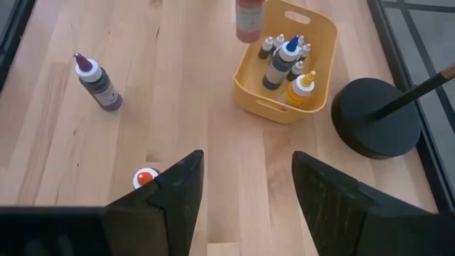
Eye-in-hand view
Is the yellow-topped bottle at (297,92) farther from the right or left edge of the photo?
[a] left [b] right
a
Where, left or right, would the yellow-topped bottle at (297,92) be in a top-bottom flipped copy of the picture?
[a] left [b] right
b
